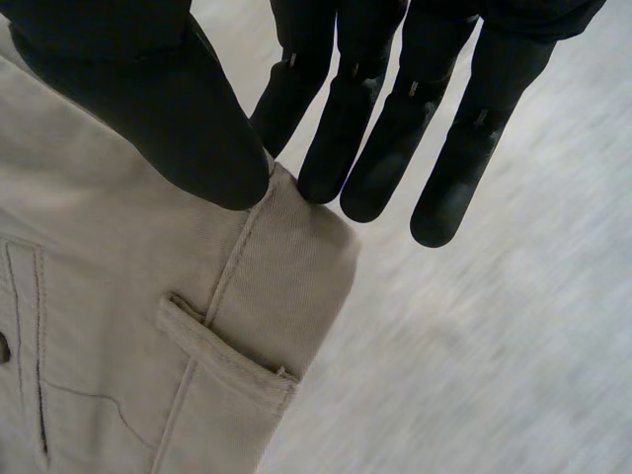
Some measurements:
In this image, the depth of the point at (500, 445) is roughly 19.1 inches.
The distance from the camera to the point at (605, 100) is 26.3 inches.
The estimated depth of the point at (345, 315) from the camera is 21.7 inches.
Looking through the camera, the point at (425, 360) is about 20.6 inches away.
